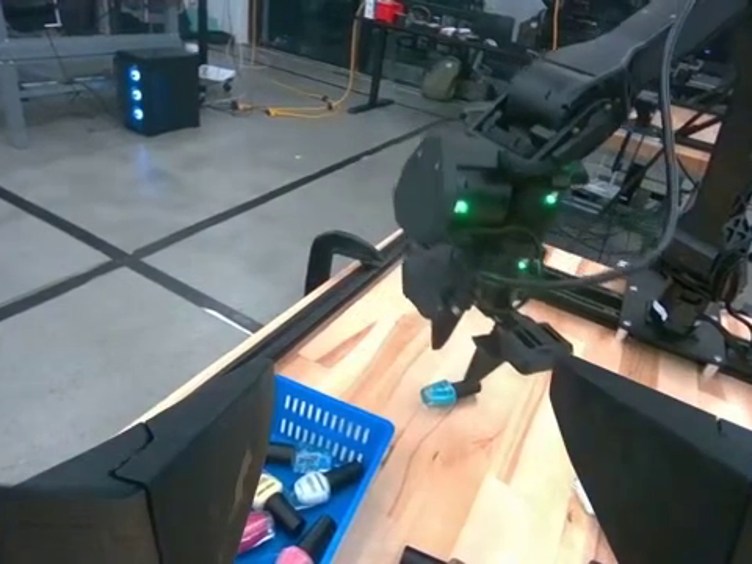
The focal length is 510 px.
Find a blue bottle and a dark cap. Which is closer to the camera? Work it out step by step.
Blue bottle: at (441, 394), depth ~ 50.5 cm
Dark cap: at (281, 509), depth ~ 36.3 cm
Comparison: 36.3 < 50.5
Closer to the camera: dark cap
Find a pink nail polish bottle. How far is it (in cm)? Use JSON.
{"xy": [315, 533], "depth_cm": 35.2}
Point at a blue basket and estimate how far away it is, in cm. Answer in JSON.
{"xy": [315, 420], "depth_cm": 41.7}
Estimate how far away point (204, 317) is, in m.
1.984
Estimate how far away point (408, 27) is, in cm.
450.8
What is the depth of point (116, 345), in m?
1.769
